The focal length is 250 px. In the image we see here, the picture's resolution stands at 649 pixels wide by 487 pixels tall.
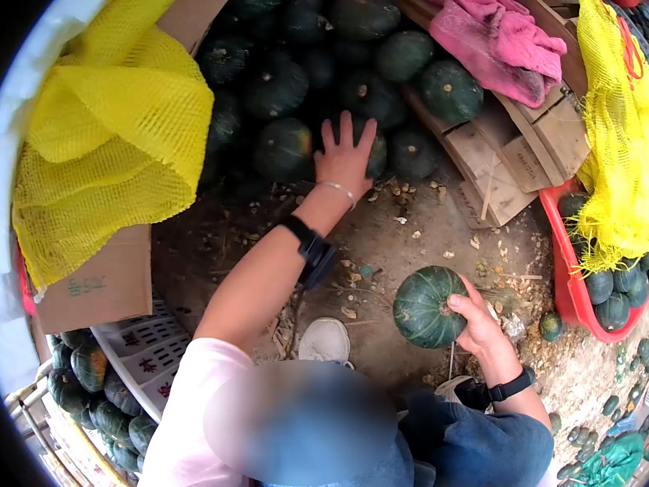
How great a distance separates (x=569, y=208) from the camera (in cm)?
28.8

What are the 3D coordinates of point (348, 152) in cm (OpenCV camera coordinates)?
(3.3, -13.1, 34.2)

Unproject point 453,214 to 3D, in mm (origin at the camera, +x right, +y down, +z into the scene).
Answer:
(270, -60, 475)

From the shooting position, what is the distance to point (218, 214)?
51.8 cm

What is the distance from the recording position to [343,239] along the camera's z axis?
0.499 metres

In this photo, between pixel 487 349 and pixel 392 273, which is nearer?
pixel 487 349

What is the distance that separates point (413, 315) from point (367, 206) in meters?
0.265

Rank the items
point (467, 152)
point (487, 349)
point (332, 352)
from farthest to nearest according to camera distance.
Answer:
point (332, 352), point (467, 152), point (487, 349)

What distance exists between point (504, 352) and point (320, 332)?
1.097 ft

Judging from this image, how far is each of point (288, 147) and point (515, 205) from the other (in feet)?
1.295

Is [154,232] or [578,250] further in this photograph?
[154,232]

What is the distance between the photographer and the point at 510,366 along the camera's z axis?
0.780 ft

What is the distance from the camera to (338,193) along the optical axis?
1.067 feet

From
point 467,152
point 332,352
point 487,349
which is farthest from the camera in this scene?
point 332,352

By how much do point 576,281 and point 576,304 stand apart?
0.053m

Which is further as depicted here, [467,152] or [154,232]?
[154,232]

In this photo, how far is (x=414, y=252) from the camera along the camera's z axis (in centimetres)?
48.8

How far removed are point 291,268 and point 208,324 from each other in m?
0.118

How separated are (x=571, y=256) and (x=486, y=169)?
228 millimetres

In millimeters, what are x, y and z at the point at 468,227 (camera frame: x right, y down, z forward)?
(307, -33, 472)

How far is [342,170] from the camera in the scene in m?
0.338

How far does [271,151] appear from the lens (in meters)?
0.360

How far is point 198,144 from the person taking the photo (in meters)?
0.177
